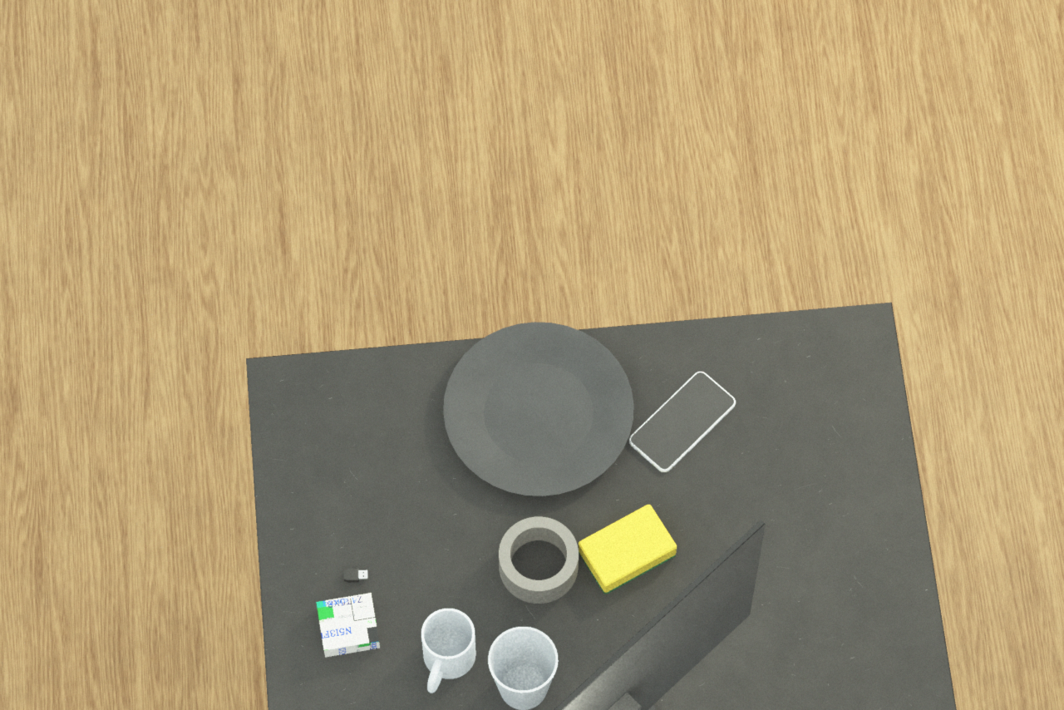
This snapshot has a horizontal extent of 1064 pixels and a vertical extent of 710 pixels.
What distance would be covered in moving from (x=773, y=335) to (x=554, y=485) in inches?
15.13

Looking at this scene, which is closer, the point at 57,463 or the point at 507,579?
the point at 507,579

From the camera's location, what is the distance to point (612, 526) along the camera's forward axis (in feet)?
14.015

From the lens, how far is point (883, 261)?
5.337 meters

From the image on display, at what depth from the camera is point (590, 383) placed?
172.88 inches

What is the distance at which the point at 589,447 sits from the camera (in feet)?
14.269

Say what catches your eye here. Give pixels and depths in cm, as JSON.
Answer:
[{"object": "mug", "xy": [447, 645], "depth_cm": 423.3}, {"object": "phone", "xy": [682, 421], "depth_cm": 436.5}]

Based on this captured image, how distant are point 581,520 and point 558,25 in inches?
57.43

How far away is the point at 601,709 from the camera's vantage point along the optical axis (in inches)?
152.97

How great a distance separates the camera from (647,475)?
434.0cm

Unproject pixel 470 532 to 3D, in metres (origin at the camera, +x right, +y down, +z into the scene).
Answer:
(-0.084, 0.241, 4.306)

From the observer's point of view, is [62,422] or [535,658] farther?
[62,422]

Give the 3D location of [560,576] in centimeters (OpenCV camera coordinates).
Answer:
(3.8, 29.5, 422.7)

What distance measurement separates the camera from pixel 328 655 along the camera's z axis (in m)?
4.226

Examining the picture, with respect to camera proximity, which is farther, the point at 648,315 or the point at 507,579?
the point at 648,315

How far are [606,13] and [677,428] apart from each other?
137.3 cm

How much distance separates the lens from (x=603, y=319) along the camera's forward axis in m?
5.293

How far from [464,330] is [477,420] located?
927 millimetres
